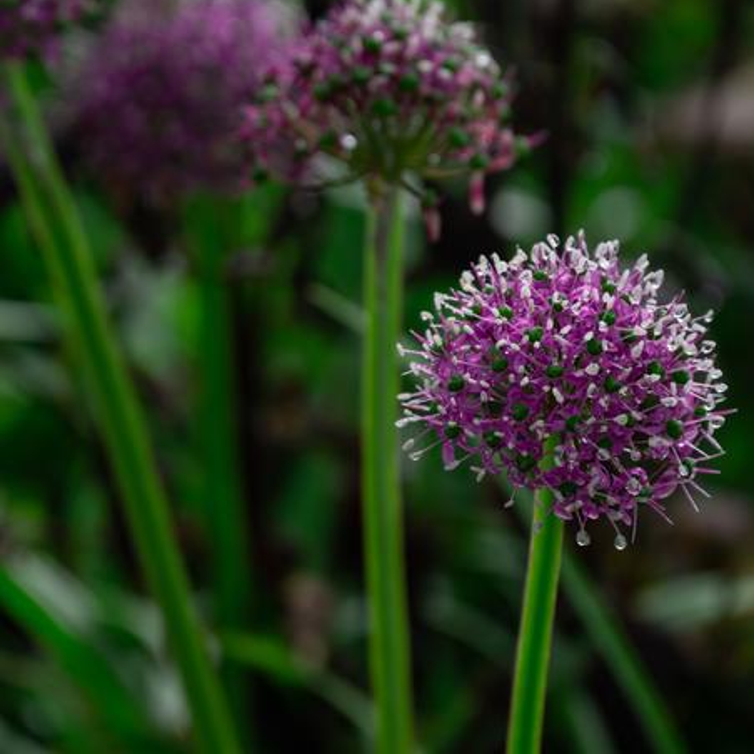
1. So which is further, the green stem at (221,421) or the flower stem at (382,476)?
The green stem
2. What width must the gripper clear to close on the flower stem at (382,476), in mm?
~6 millimetres
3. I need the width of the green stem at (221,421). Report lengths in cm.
~0.9 centimetres
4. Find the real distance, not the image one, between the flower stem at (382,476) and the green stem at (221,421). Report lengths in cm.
~12.9 centimetres
